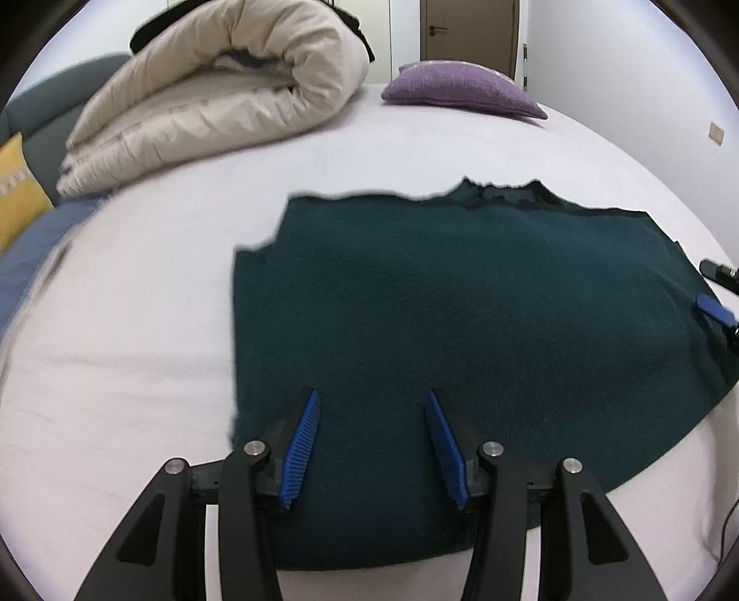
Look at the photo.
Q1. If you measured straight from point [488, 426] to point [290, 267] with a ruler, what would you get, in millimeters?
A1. ~146 mm.

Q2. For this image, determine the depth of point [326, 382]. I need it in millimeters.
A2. ~127 mm.

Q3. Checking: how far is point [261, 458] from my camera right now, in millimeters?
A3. ~70 mm.

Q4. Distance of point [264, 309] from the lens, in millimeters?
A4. ~160 mm.

